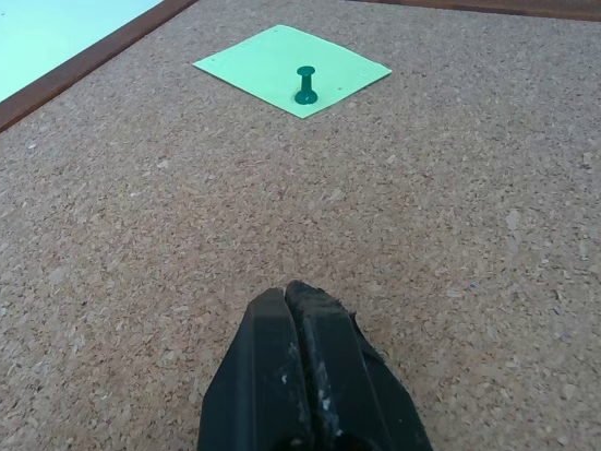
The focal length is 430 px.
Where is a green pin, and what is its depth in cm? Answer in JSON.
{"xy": [305, 88], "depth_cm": 16.6}
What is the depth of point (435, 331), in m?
0.10
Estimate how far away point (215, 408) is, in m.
0.07
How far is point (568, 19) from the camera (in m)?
0.19
